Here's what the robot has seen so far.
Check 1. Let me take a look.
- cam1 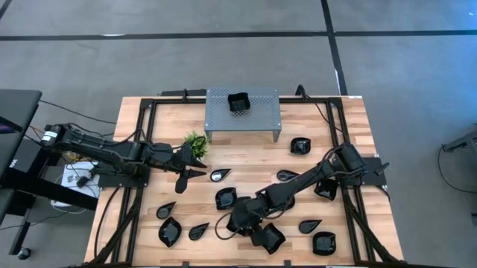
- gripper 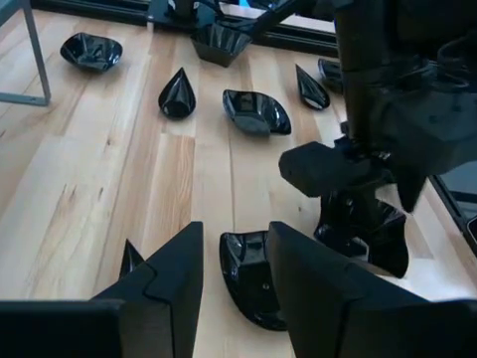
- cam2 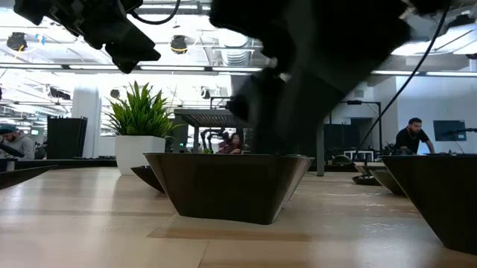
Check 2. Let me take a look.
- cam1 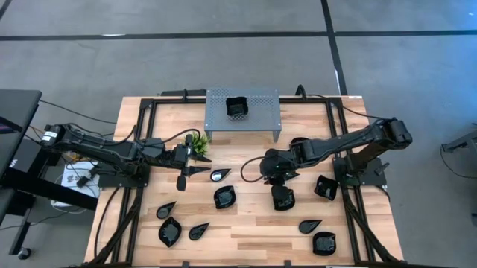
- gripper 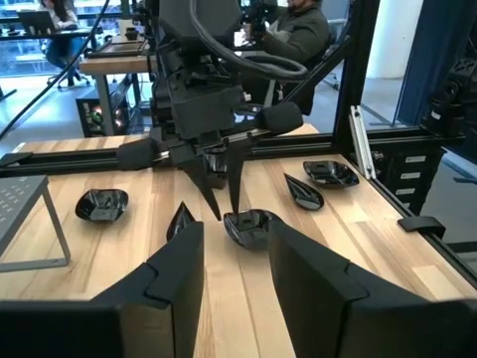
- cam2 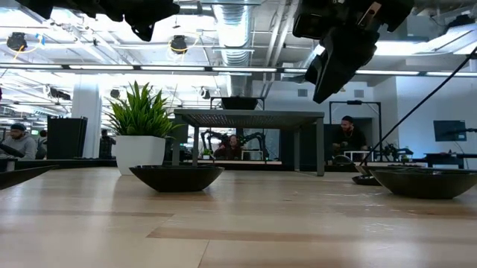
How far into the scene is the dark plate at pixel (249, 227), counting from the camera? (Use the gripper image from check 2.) Its depth is about 46.9 cm.
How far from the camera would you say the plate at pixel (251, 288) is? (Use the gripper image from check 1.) The camera is 26.1 cm from the plate at pixel (251, 288).
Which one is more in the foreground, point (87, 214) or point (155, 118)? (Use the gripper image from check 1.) Point (87, 214), it seems.
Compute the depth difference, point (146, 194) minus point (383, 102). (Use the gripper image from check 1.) Roughly 9.2 cm farther from the camera.
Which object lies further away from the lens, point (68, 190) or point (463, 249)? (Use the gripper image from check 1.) point (463, 249)
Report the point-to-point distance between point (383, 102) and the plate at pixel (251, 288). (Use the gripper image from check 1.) Around 17.1 cm, point to point.
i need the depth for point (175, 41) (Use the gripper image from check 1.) Close to 57.2 cm.
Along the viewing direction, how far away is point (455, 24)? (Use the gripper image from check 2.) Maybe 243.5 cm.
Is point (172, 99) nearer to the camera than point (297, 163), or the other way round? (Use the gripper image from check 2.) I'd say point (172, 99).
